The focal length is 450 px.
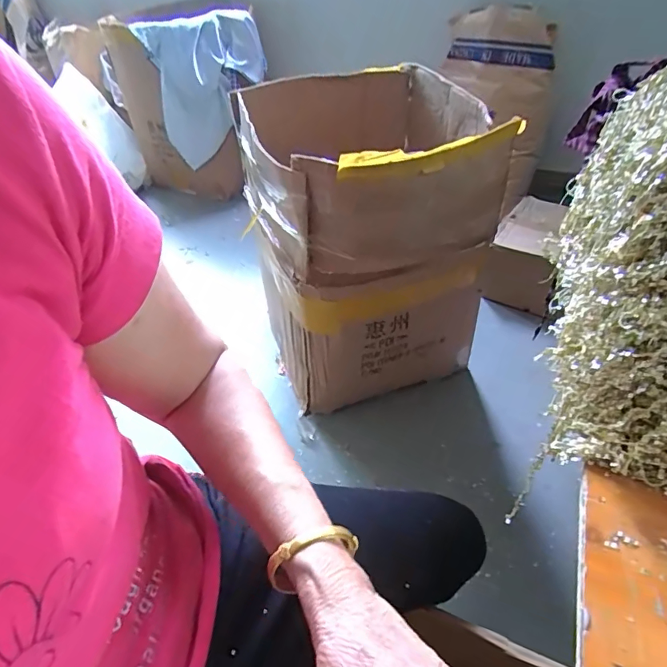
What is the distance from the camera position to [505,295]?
131.6cm

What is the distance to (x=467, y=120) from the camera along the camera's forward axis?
885 millimetres

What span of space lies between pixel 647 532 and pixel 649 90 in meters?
0.409

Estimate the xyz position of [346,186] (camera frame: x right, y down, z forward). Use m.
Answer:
(0.020, -0.231, 0.712)

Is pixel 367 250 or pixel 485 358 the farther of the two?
pixel 485 358

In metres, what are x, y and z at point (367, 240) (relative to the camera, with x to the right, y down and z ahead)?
(0.060, -0.165, 0.798)

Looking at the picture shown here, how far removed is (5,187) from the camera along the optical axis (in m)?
0.166

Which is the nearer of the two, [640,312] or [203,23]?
[640,312]

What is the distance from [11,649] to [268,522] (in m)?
0.137

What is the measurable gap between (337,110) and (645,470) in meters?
1.121

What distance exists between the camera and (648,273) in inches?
13.21

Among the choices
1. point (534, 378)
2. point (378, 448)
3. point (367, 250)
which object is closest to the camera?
point (367, 250)

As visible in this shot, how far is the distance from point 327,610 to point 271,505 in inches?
2.75

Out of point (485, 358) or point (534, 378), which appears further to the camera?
point (485, 358)

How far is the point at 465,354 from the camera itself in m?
1.160

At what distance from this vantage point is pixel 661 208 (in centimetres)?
32.4

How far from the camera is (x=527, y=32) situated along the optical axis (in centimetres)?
131.6

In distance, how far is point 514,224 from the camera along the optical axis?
1.368 metres

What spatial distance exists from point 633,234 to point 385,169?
0.418m

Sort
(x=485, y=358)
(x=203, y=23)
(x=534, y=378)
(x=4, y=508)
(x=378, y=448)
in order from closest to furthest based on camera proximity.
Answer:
(x=4, y=508)
(x=378, y=448)
(x=534, y=378)
(x=485, y=358)
(x=203, y=23)

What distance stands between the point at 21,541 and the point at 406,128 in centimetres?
110.5

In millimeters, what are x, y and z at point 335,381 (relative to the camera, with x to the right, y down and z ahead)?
(5, 104, 981)

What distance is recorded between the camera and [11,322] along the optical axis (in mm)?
169
